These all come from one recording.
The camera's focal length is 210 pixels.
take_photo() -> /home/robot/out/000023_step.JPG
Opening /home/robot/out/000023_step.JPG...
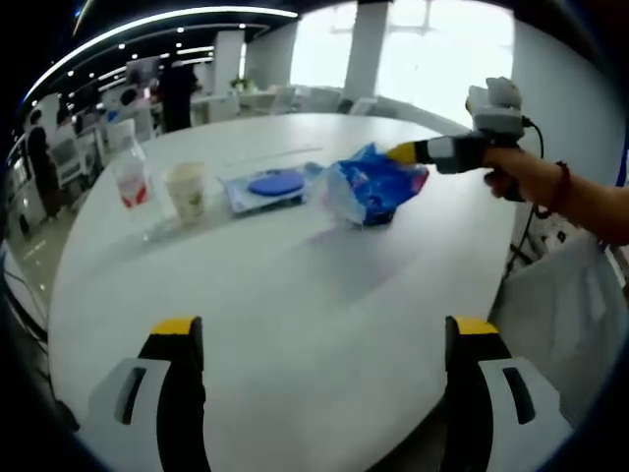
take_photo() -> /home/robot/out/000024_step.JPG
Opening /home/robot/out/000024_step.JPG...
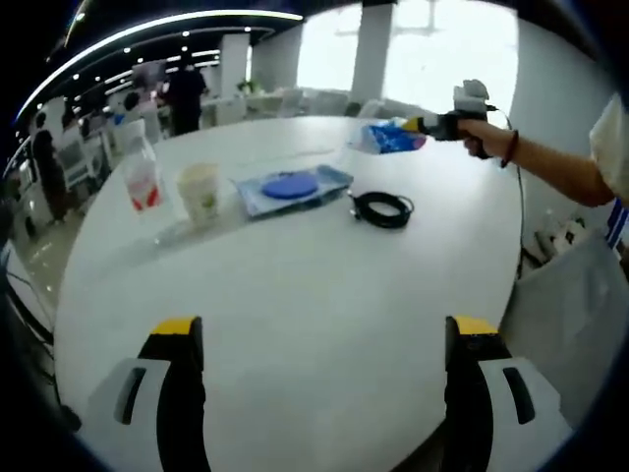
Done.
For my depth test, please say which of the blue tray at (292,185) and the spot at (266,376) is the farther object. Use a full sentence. Given the blue tray at (292,185) and the spot at (266,376), the farther one from the lens is the blue tray at (292,185).
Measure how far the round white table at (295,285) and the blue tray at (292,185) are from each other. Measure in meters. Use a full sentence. Measured point to point, the round white table at (295,285) and the blue tray at (292,185) are 0.210 metres apart.
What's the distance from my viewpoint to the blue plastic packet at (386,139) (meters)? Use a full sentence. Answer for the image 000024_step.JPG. In camera coordinates, the blue plastic packet at (386,139) has a depth of 0.353 metres.
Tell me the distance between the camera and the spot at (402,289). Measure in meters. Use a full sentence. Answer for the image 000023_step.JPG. Seen from the camera, the spot at (402,289) lies at a depth of 0.232 metres.
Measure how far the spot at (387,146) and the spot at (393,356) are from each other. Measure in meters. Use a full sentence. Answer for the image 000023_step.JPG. The distance from the spot at (387,146) to the spot at (393,356) is 0.760 metres.
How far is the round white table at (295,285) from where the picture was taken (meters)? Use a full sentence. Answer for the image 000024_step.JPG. The estimated depth of the round white table at (295,285) from the camera is 0.222 metres.
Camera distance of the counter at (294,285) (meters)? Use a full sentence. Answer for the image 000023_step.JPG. Looking through the camera, the counter at (294,285) is about 0.223 metres away.
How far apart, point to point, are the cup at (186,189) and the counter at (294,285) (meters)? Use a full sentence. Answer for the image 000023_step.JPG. The counter at (294,285) lies at a distance from the cup at (186,189) of about 0.191 metres.
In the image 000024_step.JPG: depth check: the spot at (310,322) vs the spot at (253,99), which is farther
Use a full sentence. Seen from the camera, of the spot at (310,322) and the spot at (253,99) the further one is the spot at (253,99).
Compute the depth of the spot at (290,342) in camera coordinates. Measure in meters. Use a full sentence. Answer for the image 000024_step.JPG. The camera is separated from the spot at (290,342) by 0.170 metres.
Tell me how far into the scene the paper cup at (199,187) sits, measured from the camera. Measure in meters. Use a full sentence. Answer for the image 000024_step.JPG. The paper cup at (199,187) is at a depth of 0.235 metres.
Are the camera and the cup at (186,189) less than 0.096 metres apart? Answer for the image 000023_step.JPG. No.
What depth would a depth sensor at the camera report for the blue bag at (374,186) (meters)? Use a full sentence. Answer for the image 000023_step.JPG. In camera coordinates, the blue bag at (374,186) has a depth of 0.237 metres.
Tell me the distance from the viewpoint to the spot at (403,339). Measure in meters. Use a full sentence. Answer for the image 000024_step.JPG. Looking through the camera, the spot at (403,339) is about 0.178 metres away.
